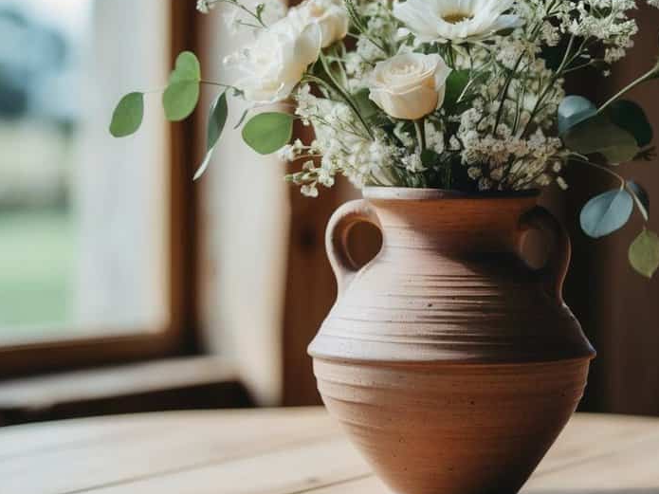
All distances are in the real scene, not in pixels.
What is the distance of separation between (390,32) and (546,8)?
0.15 m

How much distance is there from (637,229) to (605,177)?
0.19 meters

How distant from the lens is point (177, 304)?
2.23 m

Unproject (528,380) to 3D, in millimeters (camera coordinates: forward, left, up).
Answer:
(943, -163, -110)

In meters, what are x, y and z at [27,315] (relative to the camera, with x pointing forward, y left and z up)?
(9.02, 2.32, -0.52)

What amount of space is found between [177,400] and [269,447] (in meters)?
0.70

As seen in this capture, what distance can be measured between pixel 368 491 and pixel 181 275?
3.83ft

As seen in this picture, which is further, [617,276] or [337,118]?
[617,276]

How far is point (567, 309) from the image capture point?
3.29 feet

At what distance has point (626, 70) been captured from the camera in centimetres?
258

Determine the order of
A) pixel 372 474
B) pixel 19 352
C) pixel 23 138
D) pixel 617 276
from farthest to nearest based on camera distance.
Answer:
pixel 23 138, pixel 617 276, pixel 19 352, pixel 372 474

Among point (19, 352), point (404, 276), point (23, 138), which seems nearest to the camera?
point (404, 276)

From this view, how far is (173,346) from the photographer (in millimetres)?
2228

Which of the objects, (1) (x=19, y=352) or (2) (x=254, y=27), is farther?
(1) (x=19, y=352)

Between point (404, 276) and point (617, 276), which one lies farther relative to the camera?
point (617, 276)

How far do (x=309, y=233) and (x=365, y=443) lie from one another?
3.59 ft

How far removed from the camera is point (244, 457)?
1284 millimetres

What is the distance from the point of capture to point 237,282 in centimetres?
215

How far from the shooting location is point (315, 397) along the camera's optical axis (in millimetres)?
2113

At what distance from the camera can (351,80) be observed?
105 centimetres

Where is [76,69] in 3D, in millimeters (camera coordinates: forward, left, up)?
(2477, 538, 378)

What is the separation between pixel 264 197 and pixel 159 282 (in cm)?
29

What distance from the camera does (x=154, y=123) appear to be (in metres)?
2.20
